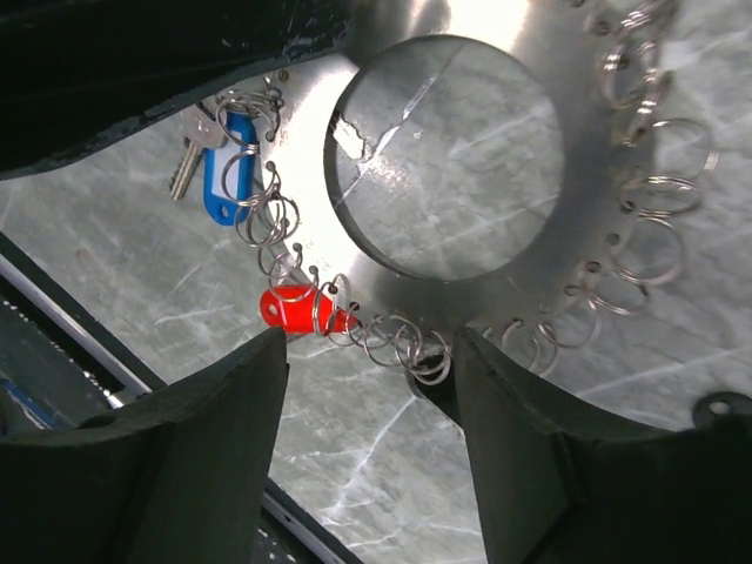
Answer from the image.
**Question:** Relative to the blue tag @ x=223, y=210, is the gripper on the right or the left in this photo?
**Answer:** right

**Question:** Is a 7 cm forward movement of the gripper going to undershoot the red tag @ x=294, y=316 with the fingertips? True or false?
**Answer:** False.

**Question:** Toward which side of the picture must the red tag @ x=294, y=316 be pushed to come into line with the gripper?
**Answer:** right

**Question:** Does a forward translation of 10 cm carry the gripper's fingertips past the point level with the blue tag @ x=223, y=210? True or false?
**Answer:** True.

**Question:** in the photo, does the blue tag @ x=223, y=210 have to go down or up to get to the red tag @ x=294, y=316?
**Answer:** down

